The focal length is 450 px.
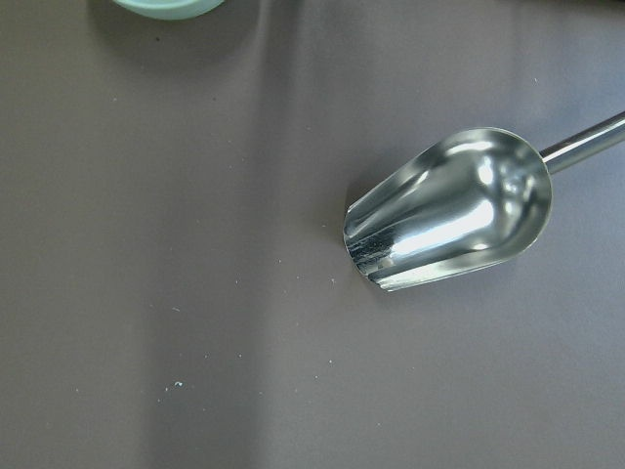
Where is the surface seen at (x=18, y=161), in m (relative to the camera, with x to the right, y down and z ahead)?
(-0.232, -0.056, 0.354)

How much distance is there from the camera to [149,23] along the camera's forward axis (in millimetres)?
357

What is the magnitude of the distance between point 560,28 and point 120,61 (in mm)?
350

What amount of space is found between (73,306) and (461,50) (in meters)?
0.366

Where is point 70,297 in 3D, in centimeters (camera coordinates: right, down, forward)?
(-19.0, 5.0, 35.2)

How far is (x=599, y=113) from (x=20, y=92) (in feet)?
1.503

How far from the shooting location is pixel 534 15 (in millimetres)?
359

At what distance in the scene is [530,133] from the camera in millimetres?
359

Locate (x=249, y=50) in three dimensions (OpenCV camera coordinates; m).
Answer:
(-0.051, -0.145, 0.357)

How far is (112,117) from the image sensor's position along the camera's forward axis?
355 mm

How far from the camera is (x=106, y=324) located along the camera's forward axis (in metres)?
0.352

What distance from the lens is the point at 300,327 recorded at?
353mm

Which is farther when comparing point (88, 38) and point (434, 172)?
point (88, 38)

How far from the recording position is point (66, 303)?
35.2 cm

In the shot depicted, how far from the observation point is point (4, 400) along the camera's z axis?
1.149ft

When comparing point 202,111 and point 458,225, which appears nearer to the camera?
point 458,225

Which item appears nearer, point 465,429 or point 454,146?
point 454,146

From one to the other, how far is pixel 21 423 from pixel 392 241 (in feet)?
1.049

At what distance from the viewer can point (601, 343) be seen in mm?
355

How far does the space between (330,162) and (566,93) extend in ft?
0.643

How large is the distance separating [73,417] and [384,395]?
24.2 cm
